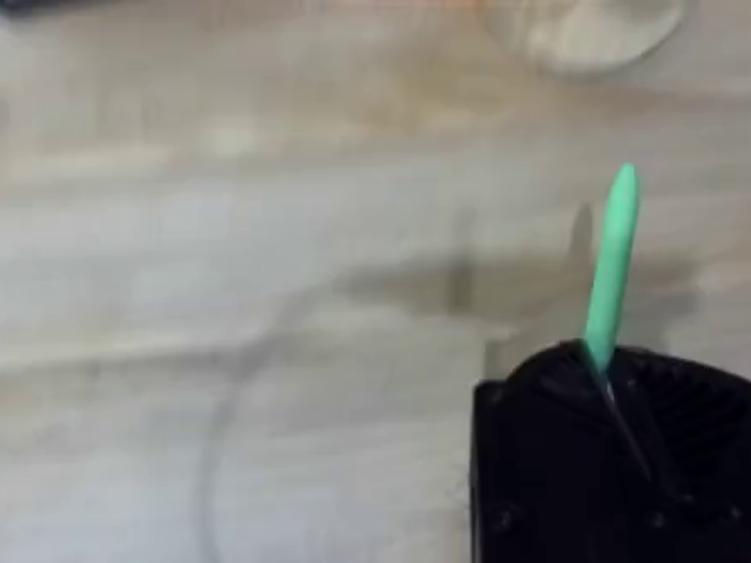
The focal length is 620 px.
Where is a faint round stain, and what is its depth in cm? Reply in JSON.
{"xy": [592, 26], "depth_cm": 29.9}
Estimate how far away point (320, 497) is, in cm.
30.4
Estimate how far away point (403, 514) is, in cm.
30.2
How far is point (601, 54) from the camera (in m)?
0.299
